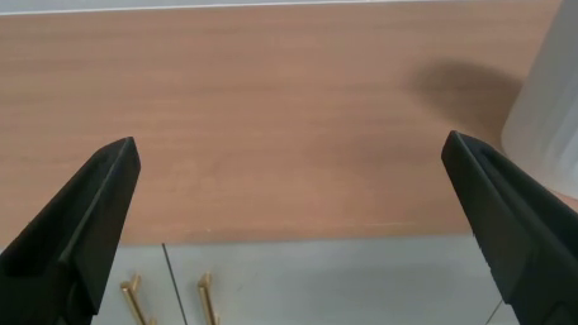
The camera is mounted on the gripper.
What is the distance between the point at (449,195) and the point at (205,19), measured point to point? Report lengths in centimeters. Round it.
Somewhere around 59 centimeters.

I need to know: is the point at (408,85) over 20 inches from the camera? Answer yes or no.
yes

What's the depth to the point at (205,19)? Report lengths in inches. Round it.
About 32 inches.

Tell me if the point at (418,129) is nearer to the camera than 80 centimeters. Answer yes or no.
yes

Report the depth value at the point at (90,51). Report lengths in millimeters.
Roughly 681 millimeters.

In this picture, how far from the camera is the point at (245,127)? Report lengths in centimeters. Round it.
Around 51 centimeters.

